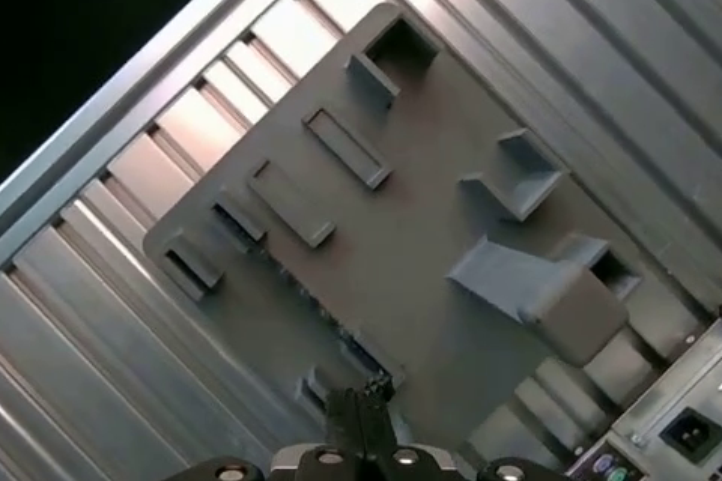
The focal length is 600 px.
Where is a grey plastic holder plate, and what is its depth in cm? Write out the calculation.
Position in the image: (337, 223)
Opposite edges: (263, 120), (517, 382)
Size in the image = √((517 - 263)² + (382 - 120)²) = 365 px
True size ≈ 21.5 cm
Distance = focal length × true size / size in the image = 600 × 21.5 / 365 = 35.3 cm
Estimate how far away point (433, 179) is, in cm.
35.0
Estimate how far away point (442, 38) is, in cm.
35.7
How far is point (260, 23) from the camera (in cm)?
35.9
